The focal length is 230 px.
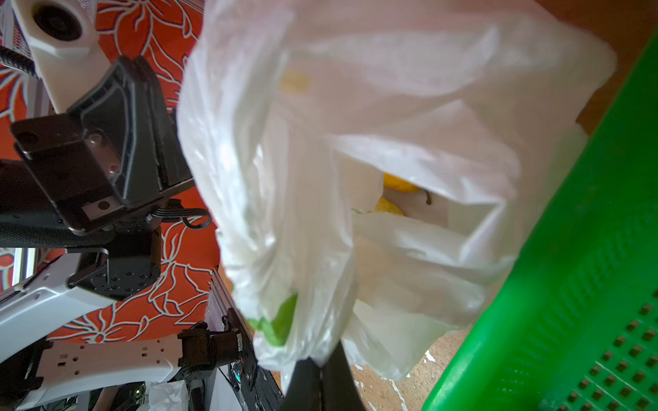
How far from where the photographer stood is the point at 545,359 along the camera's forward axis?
153mm

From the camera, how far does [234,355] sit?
20.68 inches

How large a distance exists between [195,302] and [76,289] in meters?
0.621

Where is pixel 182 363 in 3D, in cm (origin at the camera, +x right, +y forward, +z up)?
(-26.8, 44.3, -29.3)

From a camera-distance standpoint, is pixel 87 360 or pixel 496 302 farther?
pixel 87 360

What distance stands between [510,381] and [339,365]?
0.143 m

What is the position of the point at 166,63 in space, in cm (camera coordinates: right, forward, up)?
(-42.2, 62.5, 34.6)

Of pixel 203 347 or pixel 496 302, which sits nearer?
pixel 496 302

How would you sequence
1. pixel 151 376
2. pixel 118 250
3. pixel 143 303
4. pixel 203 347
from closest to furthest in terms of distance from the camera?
pixel 118 250
pixel 151 376
pixel 203 347
pixel 143 303

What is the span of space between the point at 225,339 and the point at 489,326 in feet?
1.854

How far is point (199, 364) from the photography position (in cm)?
46.8

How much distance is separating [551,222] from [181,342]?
1.925 feet

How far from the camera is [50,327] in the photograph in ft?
0.856

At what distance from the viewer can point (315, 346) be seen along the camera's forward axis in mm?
71

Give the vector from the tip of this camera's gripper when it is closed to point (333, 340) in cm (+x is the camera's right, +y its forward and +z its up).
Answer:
(0.3, -2.3, 1.0)

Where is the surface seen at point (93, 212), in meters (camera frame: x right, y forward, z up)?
(-0.150, 0.151, -0.008)

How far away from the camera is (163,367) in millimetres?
420

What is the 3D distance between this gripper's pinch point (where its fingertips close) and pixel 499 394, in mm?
131

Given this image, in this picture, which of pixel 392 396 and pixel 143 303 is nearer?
pixel 392 396

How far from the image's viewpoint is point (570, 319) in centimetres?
14.4

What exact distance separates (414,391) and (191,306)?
0.787m

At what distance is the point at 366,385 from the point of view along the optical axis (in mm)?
280

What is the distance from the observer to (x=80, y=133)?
137 mm

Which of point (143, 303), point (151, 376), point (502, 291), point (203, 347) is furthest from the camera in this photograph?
point (143, 303)

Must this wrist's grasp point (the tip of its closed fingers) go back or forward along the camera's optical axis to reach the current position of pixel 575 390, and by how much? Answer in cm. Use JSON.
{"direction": "forward", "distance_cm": 6.0}

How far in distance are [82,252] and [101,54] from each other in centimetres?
18.6

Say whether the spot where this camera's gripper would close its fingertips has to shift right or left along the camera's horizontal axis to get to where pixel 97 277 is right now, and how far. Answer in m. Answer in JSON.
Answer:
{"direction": "left", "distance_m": 0.240}
